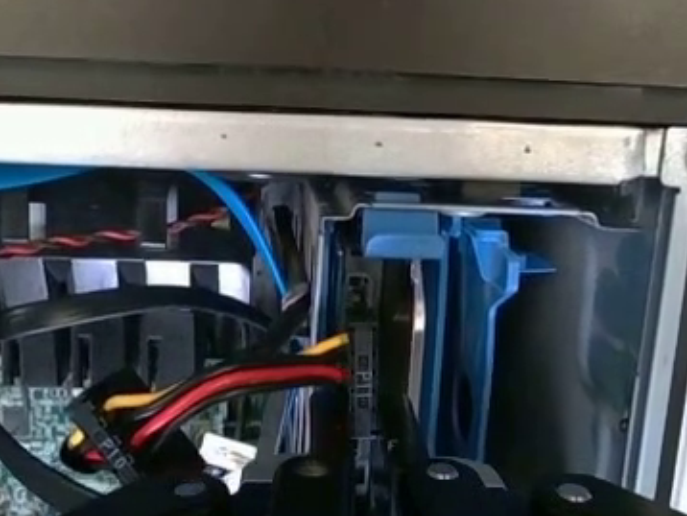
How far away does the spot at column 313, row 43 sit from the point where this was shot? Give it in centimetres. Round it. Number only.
13
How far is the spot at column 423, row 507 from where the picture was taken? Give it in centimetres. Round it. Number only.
10
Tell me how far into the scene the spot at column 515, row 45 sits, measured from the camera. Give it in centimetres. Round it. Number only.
14
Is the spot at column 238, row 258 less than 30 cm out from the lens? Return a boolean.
true
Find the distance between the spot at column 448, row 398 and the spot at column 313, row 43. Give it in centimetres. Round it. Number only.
12
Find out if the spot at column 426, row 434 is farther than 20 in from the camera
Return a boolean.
false
